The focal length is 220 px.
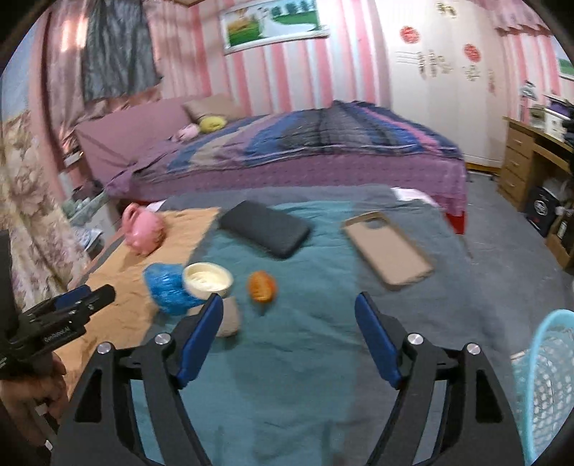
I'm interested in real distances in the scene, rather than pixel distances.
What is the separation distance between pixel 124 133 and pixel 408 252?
2.037 metres

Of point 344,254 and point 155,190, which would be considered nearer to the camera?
point 344,254

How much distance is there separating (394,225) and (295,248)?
0.155 m

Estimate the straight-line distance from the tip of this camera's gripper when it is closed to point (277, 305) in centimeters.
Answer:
12.1

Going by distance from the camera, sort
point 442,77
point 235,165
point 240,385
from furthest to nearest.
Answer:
1. point 442,77
2. point 235,165
3. point 240,385

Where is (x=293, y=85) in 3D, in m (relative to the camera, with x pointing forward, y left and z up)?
(2.249, -0.069, 1.823)

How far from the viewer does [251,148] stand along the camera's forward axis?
0.920 m

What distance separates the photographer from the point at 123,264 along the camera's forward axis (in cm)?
33.5

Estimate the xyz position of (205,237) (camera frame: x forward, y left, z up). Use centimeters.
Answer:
(36.6, 14.2, -0.4)

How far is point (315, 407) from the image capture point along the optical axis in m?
0.143

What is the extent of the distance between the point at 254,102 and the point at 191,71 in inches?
40.54

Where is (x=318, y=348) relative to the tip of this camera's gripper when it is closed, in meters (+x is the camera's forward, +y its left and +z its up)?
(0.063, -0.028, -0.073)

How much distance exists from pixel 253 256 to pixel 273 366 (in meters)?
0.169

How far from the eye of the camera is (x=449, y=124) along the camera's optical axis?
1587mm

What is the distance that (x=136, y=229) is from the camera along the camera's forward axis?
329mm

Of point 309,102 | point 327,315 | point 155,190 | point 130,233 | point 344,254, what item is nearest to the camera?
point 327,315

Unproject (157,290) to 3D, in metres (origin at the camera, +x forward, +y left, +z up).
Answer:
(0.235, 0.162, -0.069)

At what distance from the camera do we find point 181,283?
250 millimetres

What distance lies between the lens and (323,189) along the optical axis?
43.5 cm

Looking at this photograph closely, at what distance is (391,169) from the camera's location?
769mm

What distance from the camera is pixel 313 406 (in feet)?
0.471

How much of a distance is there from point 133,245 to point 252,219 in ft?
0.743

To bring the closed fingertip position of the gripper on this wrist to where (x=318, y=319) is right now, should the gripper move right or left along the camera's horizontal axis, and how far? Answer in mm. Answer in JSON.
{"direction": "right", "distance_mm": 31}

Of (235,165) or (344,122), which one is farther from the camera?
(344,122)

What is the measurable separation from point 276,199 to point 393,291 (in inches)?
10.81

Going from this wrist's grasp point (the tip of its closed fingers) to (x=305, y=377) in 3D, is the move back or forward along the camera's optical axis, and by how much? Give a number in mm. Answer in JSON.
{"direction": "forward", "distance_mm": 40}

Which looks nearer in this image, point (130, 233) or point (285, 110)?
point (130, 233)
